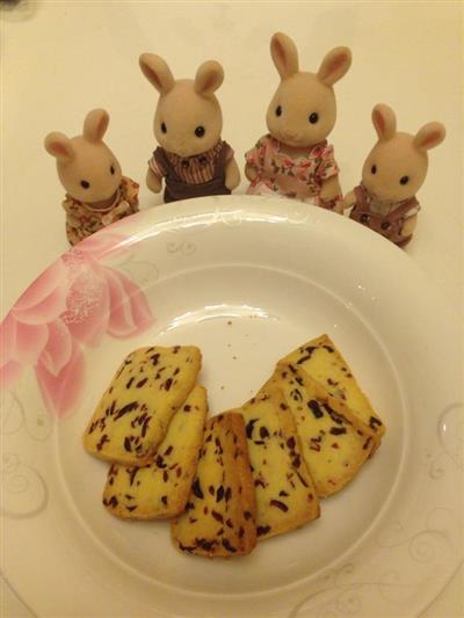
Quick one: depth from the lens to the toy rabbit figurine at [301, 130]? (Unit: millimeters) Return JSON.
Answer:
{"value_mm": 376}
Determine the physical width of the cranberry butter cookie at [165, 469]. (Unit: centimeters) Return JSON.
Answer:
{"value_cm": 3.2}
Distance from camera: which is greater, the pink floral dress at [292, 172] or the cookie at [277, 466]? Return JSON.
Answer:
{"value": "pink floral dress"}
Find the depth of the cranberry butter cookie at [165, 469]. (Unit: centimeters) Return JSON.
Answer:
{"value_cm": 34.5}
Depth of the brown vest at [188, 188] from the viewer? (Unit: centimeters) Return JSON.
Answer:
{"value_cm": 41.3}
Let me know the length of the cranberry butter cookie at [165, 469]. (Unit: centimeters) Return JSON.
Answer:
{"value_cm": 6.0}
